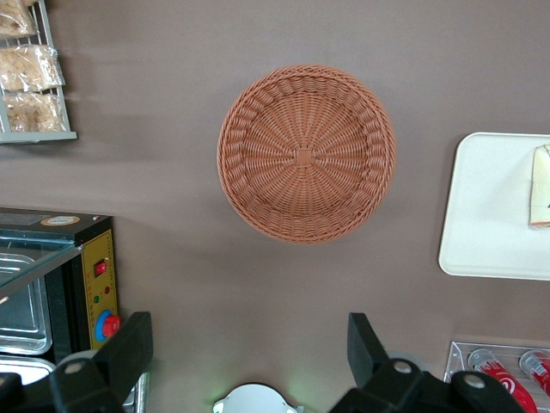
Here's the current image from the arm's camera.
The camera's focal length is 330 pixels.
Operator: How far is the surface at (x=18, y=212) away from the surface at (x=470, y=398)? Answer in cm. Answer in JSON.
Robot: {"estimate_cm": 79}
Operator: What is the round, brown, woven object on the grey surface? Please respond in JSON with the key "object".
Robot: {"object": "wicker basket"}
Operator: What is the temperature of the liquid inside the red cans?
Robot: The temperature of the liquid cannot be determined from the photo.
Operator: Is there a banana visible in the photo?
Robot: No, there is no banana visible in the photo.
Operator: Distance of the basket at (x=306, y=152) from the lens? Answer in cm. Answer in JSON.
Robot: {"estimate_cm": 59}
